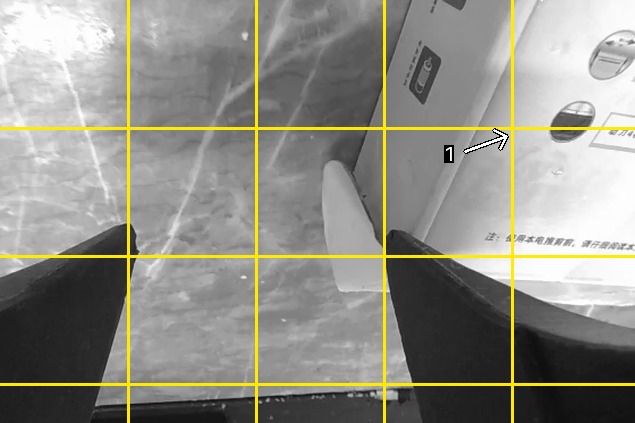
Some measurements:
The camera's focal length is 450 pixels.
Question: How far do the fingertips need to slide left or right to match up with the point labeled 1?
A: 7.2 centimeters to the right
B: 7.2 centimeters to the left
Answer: A

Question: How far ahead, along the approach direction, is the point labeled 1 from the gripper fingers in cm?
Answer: 1.2 centimeters

